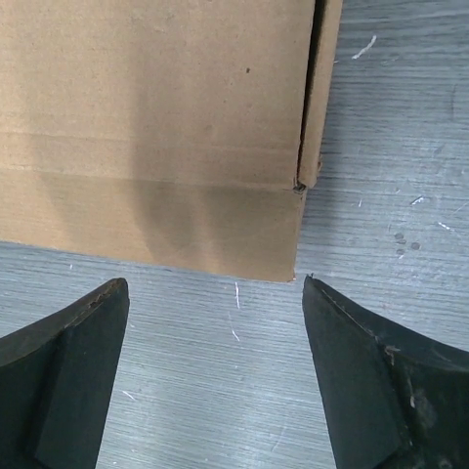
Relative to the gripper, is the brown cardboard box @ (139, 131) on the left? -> Yes
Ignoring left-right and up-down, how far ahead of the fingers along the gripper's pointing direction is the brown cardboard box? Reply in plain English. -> About 0.026 m, forward only.
